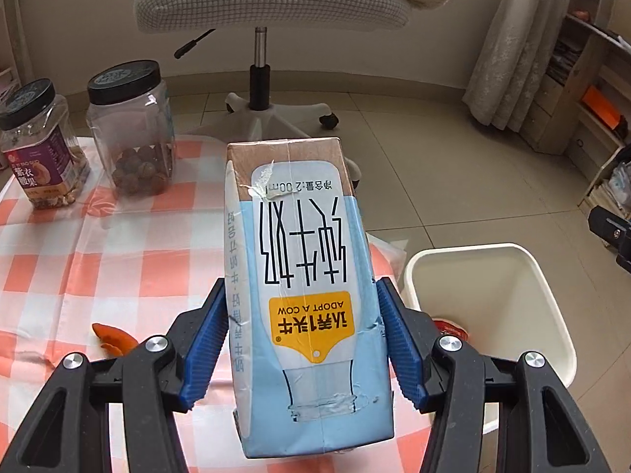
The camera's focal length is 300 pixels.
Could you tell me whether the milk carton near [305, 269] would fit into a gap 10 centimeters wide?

Yes

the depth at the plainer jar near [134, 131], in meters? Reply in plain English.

From the lens, the plainer jar near [134, 131] is about 0.300 meters away.

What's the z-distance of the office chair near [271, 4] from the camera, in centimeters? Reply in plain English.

Looking through the camera, the office chair near [271, 4] is about 32.9 centimeters away.

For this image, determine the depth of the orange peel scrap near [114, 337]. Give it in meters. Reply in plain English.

The distance between the lens and the orange peel scrap near [114, 337] is 0.217 meters.

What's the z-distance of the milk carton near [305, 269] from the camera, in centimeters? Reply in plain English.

The distance from the camera to the milk carton near [305, 269] is 9.9 centimeters.

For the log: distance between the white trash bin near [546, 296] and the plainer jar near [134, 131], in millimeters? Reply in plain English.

The actual distance between the white trash bin near [546, 296] and the plainer jar near [134, 131] is close to 564 millimeters.

